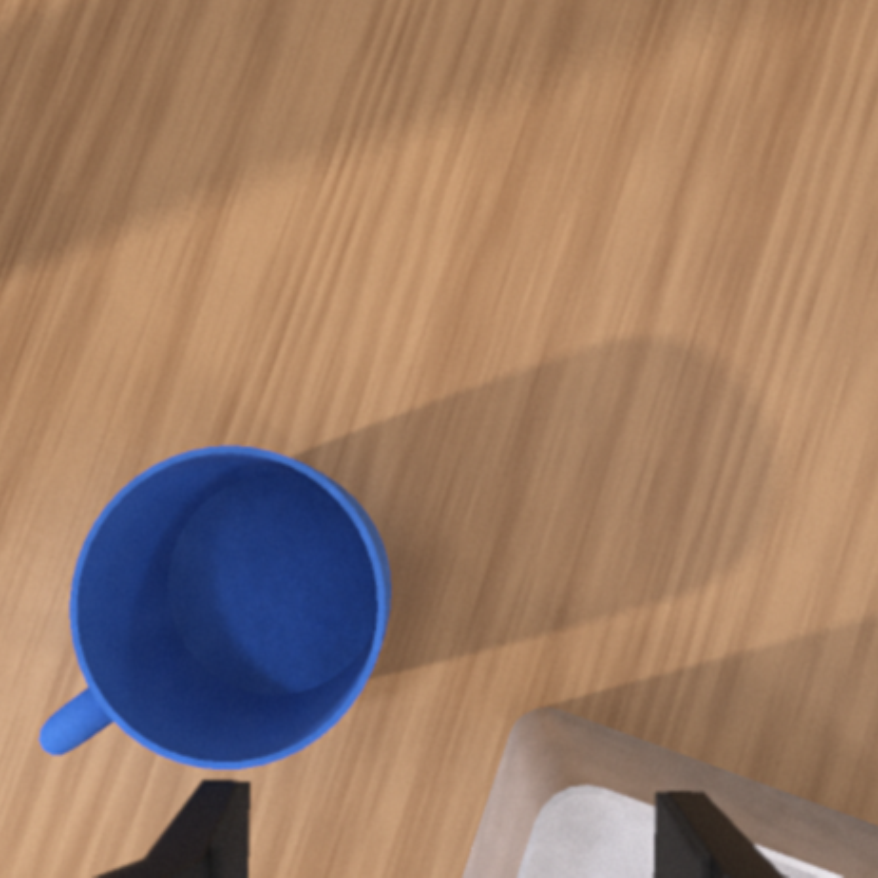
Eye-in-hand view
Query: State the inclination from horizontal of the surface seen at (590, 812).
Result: 0°
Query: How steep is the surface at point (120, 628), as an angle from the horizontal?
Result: 88°
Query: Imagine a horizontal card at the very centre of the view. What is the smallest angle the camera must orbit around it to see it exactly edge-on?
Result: 85°
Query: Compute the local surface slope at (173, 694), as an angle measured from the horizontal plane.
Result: 87°
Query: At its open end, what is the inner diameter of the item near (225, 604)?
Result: 7.3 cm
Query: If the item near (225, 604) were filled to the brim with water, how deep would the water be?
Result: 6.1 cm
